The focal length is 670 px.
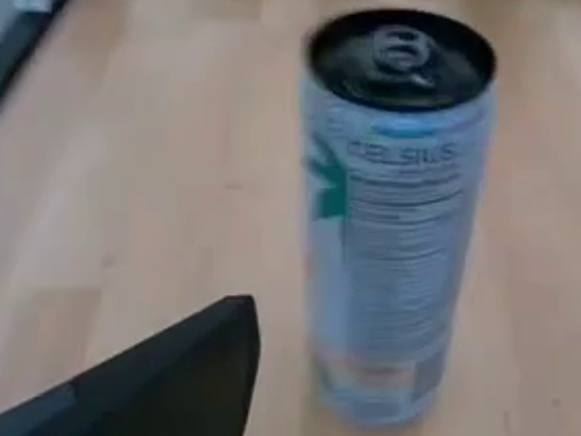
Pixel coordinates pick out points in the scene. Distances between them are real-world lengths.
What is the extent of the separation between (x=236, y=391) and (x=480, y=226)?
27.6 cm

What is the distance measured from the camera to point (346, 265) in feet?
0.688

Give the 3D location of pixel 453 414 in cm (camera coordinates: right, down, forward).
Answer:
(6.7, 8.1, 27.1)

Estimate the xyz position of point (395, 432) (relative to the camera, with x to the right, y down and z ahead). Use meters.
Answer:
(0.043, 0.086, 0.267)

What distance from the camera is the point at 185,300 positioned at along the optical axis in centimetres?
32.7

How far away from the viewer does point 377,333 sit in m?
0.225

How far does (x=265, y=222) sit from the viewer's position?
1.188 ft

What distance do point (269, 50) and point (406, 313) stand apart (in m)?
0.321

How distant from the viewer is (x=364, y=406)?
25.8 cm

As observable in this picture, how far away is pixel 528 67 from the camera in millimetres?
473

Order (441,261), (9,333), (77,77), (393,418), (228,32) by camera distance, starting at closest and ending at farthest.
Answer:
1. (441,261)
2. (393,418)
3. (9,333)
4. (77,77)
5. (228,32)

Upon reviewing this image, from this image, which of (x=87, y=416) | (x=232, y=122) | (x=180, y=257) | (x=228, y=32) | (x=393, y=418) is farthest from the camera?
(x=228, y=32)

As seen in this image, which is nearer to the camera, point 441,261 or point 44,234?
point 441,261

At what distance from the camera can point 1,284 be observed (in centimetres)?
34.1

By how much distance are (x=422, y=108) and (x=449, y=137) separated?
0.012 m

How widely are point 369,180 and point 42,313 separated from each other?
199 mm

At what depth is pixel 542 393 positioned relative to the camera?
0.275 m

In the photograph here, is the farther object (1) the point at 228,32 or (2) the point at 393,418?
(1) the point at 228,32

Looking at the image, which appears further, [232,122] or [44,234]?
[232,122]

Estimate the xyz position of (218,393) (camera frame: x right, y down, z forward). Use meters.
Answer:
(-0.009, 0.024, 0.094)

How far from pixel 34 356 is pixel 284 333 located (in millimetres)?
103

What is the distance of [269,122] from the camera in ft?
1.409

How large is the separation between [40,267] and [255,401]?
0.428 ft
